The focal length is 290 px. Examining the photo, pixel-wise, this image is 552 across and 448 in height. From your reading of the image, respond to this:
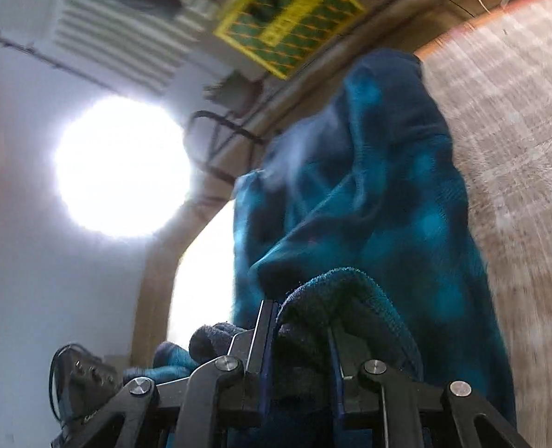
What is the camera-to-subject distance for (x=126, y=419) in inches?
2.06

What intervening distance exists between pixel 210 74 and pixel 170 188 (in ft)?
1.639

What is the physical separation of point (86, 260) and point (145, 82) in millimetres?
2032

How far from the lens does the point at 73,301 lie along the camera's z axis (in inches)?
79.25

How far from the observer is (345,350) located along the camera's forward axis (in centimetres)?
8.4

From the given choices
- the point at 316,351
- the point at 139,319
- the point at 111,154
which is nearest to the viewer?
the point at 316,351

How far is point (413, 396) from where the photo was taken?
0.059 meters

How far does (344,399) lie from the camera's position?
0.065 metres

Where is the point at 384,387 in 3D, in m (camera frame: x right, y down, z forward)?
(0.029, 0.044, 0.064)

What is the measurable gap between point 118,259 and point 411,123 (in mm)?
2795

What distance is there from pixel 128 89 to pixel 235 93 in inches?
16.59

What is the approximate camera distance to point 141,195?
2.220ft

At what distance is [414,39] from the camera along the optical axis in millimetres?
709

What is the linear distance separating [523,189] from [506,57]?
12.6cm

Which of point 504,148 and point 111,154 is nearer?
point 504,148

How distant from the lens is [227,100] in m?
0.951

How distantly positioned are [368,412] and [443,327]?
0.091 meters

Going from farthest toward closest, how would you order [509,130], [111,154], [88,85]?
[88,85] → [111,154] → [509,130]

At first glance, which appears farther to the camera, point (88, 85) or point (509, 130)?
point (88, 85)

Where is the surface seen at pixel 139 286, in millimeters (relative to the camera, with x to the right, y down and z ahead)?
(-1324, 587, 2494)

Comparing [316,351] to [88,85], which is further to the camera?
[88,85]

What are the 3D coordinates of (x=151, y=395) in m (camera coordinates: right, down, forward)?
(-0.035, 0.046, 0.063)

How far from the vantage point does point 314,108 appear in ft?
3.397
